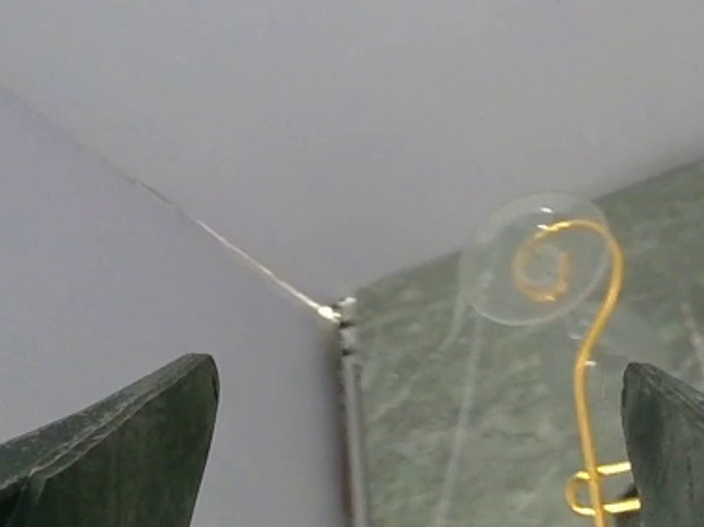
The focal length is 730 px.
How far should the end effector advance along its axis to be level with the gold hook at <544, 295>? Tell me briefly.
To be level with the gold hook at <544, 295>, the gripper must still advance 0.120 metres.

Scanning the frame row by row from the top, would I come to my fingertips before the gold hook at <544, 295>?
No.

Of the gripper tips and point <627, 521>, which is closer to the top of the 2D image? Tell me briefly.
The gripper tips are closer to the top edge than point <627, 521>.

